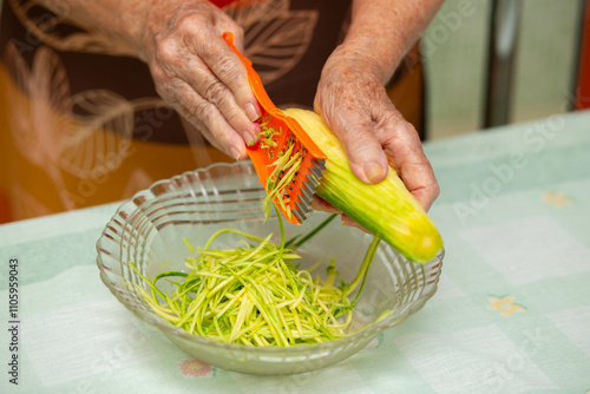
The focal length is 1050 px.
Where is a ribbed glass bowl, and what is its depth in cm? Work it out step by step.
Location: (243, 211)
Endpoints: (106, 225), (418, 308)
Size in pixels = √((418 - 106)² + (308 - 225)²) = 323 px
True size ≈ 23.7 cm
Depth = focal length × true size / size in pixels = 1050 × 23.7 / 323 = 77.0 cm
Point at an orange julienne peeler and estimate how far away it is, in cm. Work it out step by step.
Location: (280, 145)
Endpoints: (230, 32), (306, 214)
Size in pixels = √((306 - 230)² + (214 - 32)²) = 197 px
True size ≈ 13.6 cm
Depth = focal length × true size / size in pixels = 1050 × 13.6 / 197 = 72.5 cm
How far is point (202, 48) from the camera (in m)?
0.799
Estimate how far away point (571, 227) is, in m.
0.864
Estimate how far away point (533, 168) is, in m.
0.944
